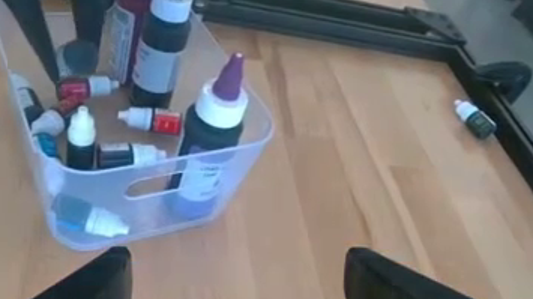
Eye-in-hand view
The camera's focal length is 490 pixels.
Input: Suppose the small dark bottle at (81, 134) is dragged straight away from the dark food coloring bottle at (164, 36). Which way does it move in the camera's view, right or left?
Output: Left
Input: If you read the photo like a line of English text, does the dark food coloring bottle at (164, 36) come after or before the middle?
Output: Before
